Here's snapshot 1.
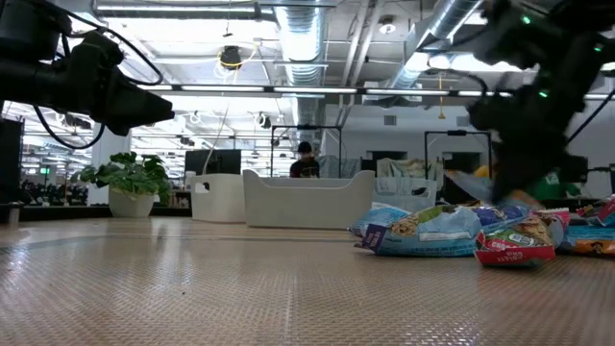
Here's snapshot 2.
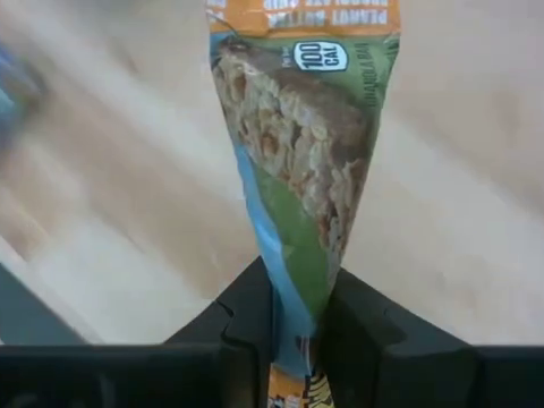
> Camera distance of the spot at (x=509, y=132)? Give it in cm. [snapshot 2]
approximately 15.0 cm
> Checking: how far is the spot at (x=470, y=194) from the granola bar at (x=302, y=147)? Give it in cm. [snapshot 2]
approximately 10.5 cm
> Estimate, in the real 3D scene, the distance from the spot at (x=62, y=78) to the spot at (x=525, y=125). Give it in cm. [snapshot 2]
approximately 20.8 cm
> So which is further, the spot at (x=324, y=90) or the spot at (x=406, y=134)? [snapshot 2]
the spot at (x=406, y=134)
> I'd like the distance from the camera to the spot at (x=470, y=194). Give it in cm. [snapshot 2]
approximately 14.7 cm
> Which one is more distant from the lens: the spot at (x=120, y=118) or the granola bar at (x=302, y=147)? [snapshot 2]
the spot at (x=120, y=118)
